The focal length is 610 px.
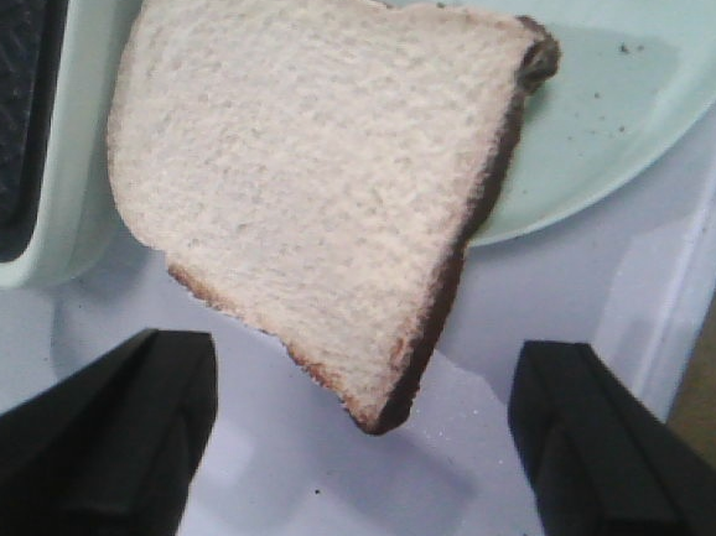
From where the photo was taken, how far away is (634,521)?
70mm

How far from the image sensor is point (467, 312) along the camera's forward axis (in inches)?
7.59

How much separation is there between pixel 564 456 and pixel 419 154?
0.091m

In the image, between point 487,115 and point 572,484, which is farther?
point 487,115

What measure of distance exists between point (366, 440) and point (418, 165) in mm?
107

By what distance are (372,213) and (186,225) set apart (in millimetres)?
71

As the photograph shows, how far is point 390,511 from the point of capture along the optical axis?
0.213 metres

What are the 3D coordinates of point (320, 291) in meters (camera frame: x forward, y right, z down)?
(0.176, -0.011, 0.007)

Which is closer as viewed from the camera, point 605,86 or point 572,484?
point 572,484

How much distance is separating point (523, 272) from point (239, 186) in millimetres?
92

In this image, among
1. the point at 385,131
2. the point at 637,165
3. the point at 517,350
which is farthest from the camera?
the point at 517,350

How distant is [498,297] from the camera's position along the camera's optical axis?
0.612ft

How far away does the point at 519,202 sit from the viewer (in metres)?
0.171

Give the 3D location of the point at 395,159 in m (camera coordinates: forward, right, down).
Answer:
(0.162, 0.010, -0.029)

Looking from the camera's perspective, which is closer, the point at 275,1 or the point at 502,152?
the point at 502,152

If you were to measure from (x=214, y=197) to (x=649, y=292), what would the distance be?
132mm

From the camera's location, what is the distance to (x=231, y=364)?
25.1cm

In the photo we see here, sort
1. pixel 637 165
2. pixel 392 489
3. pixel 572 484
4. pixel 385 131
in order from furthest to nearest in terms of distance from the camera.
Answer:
pixel 392 489, pixel 385 131, pixel 637 165, pixel 572 484

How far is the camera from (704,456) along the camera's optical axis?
159 millimetres

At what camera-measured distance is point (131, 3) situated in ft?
0.692

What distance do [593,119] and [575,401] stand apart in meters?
0.095

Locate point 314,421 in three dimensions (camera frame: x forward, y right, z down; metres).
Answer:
(0.229, -0.016, 0.057)

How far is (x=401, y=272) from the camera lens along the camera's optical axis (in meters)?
0.160
